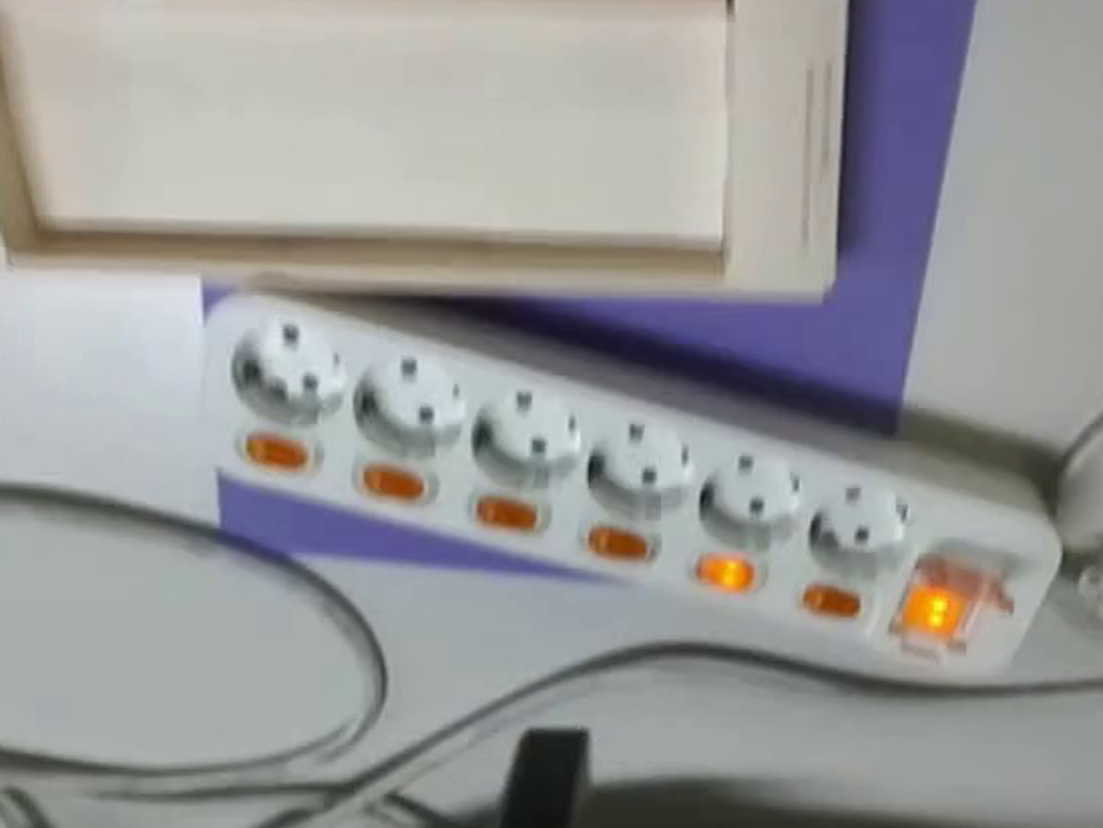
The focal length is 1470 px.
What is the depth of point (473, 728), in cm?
62.7
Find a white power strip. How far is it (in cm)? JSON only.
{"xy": [436, 423], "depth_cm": 53.5}
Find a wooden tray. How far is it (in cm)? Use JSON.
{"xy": [436, 91], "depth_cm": 49.4}
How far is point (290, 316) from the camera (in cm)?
50.1
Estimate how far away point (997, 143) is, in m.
0.51
